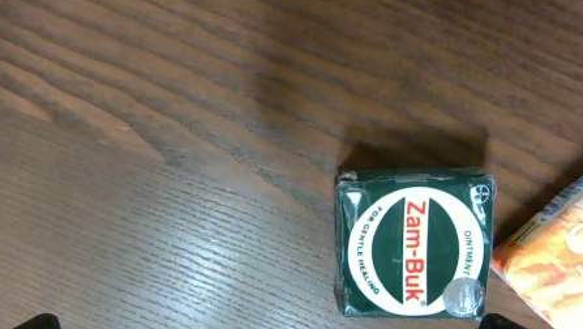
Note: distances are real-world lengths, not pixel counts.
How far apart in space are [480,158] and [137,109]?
6.32 inches

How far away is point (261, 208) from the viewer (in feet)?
0.67

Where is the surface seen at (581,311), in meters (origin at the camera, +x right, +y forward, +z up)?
(0.117, 0.175, -0.060)

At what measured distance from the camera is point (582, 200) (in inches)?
6.84

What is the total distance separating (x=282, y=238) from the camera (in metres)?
0.20

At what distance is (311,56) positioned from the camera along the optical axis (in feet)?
0.64

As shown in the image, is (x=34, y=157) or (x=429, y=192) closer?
(x=429, y=192)

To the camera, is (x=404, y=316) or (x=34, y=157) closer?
(x=404, y=316)

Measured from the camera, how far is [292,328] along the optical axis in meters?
0.21

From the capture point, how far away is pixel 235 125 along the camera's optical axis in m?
0.20

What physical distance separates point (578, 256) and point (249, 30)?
0.17 meters

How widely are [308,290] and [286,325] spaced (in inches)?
0.88

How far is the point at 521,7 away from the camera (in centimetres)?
18.8

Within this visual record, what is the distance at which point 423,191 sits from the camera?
0.568 feet

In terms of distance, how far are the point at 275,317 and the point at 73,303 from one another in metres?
0.11

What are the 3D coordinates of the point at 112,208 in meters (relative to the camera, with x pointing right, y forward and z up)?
(-0.090, 0.207, -0.022)

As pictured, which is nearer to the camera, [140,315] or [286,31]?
[286,31]

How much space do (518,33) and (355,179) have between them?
94 mm

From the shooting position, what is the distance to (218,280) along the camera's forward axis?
210mm

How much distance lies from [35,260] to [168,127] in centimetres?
10.4

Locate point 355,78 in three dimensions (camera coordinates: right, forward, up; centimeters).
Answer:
(2.8, 19.4, 3.8)
